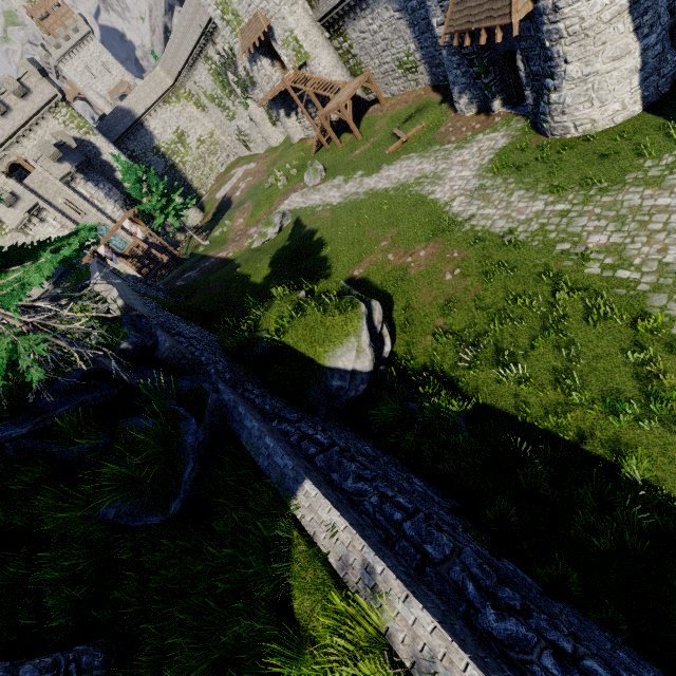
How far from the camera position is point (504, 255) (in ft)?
40.1

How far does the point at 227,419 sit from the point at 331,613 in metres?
4.70

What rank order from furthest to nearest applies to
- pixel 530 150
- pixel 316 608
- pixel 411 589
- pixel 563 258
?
1. pixel 530 150
2. pixel 563 258
3. pixel 316 608
4. pixel 411 589

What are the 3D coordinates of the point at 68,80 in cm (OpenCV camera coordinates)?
(-5779, -5507, 7238)

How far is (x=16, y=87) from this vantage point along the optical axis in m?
37.1

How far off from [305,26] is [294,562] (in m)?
37.3

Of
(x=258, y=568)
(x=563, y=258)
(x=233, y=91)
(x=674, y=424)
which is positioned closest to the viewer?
(x=258, y=568)

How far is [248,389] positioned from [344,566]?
6.02 metres

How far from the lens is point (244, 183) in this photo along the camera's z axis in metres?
47.0

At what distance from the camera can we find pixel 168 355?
930 cm

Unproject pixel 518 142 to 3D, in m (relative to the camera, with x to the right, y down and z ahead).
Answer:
(8.33, -9.06, 15.63)

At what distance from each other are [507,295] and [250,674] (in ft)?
36.6

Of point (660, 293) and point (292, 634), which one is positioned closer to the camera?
point (292, 634)

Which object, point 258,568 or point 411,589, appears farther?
point 258,568

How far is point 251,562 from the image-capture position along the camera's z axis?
491 centimetres

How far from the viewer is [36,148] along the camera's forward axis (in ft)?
121

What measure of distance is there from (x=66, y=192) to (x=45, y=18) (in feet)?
203

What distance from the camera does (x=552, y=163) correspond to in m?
13.1

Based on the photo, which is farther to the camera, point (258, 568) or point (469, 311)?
point (469, 311)

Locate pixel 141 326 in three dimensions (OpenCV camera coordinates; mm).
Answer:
(-6056, -341, 10391)

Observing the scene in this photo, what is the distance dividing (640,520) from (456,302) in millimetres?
7690

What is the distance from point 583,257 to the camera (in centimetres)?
1030

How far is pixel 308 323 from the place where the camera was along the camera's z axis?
10.6 m
